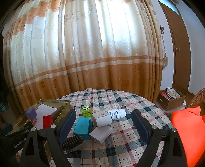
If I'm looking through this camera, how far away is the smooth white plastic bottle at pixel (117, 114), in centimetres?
22.5 centimetres

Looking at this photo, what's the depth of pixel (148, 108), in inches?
9.8 inches

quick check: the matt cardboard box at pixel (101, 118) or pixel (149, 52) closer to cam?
the matt cardboard box at pixel (101, 118)

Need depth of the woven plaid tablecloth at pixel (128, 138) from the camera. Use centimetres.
16.4 centimetres

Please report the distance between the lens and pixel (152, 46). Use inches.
21.8 inches

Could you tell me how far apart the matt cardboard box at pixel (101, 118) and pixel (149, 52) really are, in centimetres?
69.3 centimetres

